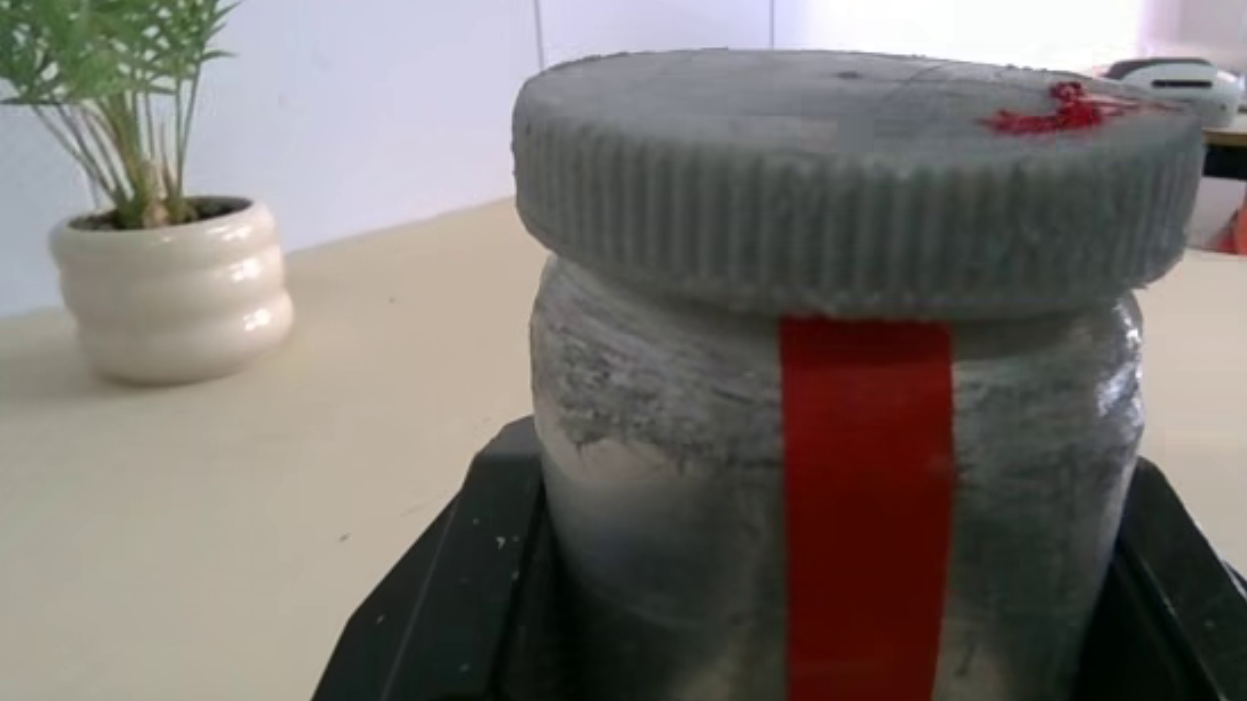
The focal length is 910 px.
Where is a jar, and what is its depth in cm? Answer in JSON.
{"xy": [836, 331], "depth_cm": 5.6}
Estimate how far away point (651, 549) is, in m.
0.06
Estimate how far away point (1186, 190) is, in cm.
6.0
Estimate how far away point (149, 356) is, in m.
0.42
